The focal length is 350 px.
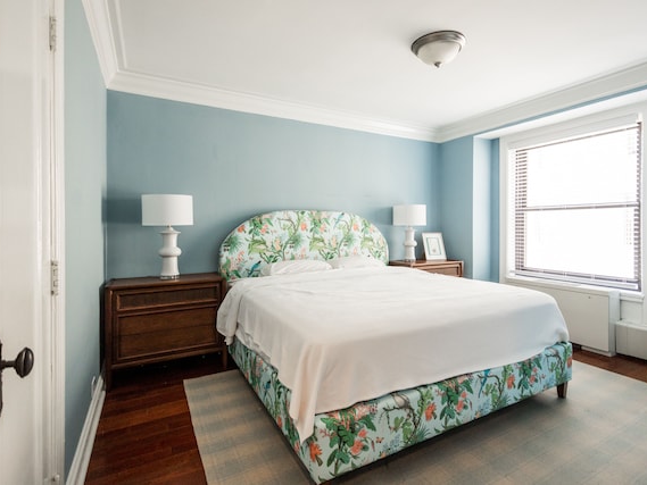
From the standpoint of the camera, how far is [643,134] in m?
3.07

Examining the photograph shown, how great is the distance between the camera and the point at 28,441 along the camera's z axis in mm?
1004

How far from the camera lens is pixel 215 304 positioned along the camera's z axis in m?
2.93

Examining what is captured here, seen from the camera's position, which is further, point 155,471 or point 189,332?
point 189,332

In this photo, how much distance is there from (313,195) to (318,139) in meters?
0.64

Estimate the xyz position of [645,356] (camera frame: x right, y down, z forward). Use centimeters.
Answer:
(283, 100, 300)

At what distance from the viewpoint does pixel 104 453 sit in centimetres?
186

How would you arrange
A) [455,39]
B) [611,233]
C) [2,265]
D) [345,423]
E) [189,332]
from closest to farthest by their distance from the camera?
[2,265] → [345,423] → [455,39] → [189,332] → [611,233]

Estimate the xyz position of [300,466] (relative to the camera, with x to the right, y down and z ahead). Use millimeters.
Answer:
(-109, 1094, 1726)

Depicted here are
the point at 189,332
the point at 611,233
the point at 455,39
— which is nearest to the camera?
the point at 455,39

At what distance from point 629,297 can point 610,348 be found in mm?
516

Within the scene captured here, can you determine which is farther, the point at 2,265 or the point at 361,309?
the point at 361,309

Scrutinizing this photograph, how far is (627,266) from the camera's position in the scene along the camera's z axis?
325 cm

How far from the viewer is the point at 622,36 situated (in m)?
2.36

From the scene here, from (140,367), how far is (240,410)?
1195mm

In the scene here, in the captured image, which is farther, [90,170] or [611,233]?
[611,233]

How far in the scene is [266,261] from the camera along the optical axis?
3.48 m

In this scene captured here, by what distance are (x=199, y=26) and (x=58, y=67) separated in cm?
130

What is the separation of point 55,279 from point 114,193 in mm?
1977

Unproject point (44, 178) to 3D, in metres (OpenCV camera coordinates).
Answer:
(-0.92, -0.21, 1.20)

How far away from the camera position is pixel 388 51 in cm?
261

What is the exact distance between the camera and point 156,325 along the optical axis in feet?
8.92

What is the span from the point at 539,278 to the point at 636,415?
82.5 inches
